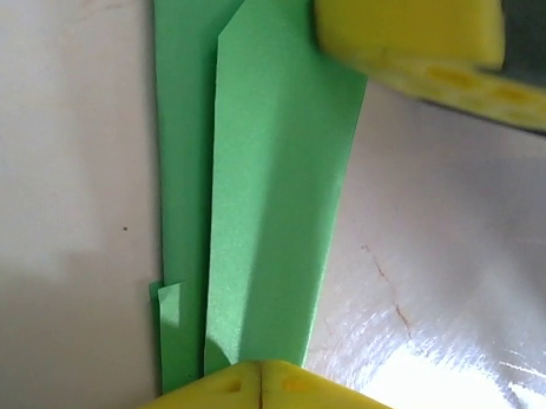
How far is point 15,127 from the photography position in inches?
2.54

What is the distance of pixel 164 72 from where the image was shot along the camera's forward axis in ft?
0.26

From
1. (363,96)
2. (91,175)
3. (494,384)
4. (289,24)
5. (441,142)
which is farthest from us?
(494,384)

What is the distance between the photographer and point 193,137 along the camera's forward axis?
82 millimetres

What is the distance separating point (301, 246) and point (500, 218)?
10.8 centimetres

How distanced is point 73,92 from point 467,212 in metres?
0.13

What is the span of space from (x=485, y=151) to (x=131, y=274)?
0.14 metres

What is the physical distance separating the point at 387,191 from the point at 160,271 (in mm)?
69

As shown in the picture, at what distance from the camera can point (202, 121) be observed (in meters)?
0.08

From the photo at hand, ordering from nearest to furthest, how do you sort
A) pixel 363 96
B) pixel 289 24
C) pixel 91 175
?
1. pixel 91 175
2. pixel 289 24
3. pixel 363 96

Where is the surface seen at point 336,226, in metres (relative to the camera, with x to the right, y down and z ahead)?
(0.015, 0.005, 0.112)

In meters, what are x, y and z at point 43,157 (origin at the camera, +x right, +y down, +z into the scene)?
(-0.034, -0.007, 0.067)

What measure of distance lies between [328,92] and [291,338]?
55 mm

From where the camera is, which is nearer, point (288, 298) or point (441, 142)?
point (288, 298)

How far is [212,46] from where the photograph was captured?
0.08 meters

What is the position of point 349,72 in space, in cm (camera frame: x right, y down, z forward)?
(1.8, -3.1, 11.0)

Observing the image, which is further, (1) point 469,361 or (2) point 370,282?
(1) point 469,361

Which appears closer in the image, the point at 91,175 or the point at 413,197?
the point at 91,175

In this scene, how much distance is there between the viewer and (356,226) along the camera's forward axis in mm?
118

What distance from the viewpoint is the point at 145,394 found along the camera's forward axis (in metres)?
0.08

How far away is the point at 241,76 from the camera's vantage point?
88 mm

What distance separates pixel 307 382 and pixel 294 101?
5.5cm

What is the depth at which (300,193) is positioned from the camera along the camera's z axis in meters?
0.10
